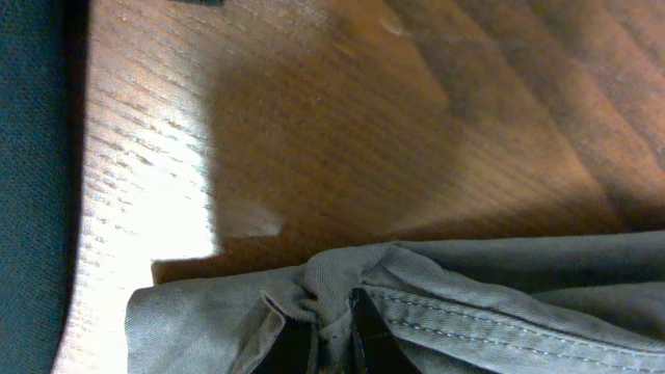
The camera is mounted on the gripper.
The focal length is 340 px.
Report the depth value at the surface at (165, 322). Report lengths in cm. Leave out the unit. 9.8
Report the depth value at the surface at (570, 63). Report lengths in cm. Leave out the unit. 9.2
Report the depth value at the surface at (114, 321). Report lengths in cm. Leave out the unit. 10.1
